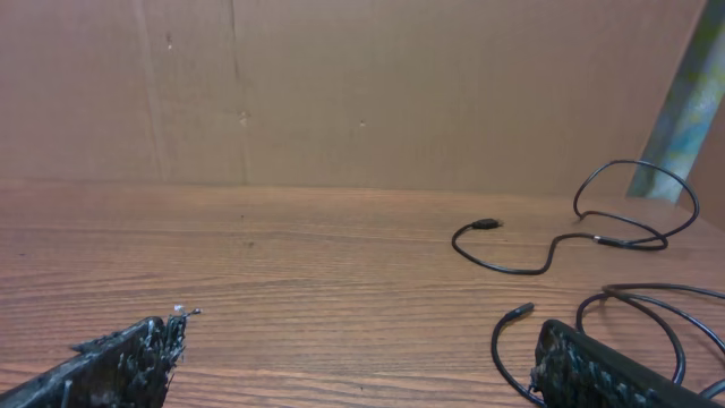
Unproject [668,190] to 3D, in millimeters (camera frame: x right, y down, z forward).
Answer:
(525, -19, 616)

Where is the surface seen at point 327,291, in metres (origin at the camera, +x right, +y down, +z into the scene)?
(-0.033, 0.094, 0.388)

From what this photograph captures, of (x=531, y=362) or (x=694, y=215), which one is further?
(x=694, y=215)

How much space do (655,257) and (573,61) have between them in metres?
0.298

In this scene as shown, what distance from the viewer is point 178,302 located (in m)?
0.367

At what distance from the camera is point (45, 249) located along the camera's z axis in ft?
1.450

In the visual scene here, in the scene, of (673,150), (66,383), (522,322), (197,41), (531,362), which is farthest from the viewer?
(673,150)

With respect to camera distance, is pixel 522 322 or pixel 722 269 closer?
pixel 522 322

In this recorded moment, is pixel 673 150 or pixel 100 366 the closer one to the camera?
pixel 100 366

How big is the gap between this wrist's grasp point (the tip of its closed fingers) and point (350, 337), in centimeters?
25.4

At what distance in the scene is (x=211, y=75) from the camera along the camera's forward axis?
0.562 m

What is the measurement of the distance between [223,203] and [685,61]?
732 millimetres

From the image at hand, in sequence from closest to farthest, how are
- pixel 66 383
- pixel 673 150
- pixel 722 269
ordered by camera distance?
pixel 66 383
pixel 722 269
pixel 673 150

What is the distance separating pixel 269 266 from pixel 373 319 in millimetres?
142

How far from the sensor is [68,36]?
0.540 meters

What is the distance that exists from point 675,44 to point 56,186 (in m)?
0.995

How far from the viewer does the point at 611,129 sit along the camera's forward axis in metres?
0.587

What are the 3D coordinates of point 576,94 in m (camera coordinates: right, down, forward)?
(0.336, -0.167, 0.565)

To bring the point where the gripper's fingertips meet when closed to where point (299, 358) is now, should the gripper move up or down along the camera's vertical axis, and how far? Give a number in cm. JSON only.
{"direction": "down", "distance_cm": 9.7}

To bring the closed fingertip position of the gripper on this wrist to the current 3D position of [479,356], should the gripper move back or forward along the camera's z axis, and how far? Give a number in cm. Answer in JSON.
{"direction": "forward", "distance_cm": 22.2}

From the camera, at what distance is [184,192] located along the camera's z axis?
1.970 feet

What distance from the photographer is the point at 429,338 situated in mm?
334

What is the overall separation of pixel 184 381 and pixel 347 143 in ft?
1.354

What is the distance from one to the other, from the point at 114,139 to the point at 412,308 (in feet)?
1.828

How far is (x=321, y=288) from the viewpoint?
0.393 meters

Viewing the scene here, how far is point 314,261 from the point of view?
43.8 cm

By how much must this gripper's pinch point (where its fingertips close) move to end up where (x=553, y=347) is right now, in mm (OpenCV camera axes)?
(47, 0, -7)
